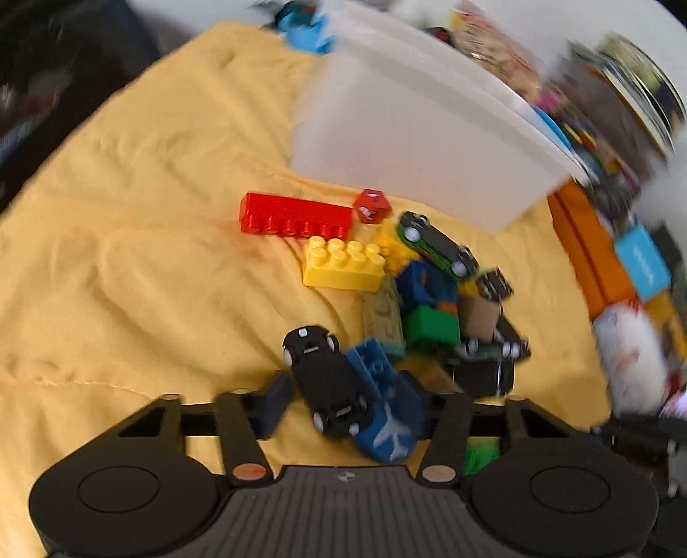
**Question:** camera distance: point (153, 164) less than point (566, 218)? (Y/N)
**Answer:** Y

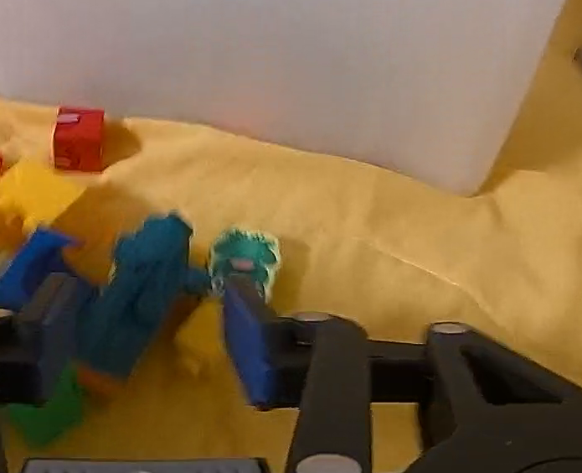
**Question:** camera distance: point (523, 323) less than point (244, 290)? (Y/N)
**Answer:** N

